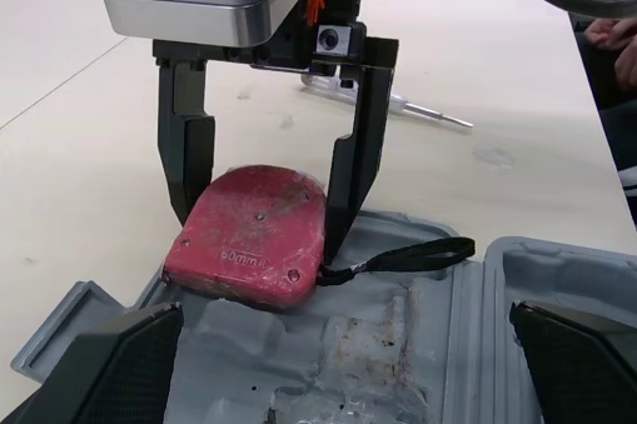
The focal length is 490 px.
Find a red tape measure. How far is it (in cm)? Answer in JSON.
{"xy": [248, 242], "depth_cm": 18.9}
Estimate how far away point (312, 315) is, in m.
0.19
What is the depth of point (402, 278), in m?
0.20
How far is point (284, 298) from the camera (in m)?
0.18
